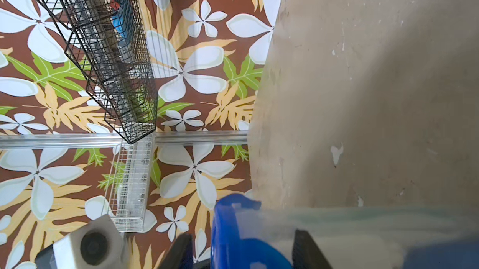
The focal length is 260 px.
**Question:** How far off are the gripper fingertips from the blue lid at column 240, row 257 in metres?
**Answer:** 0.006

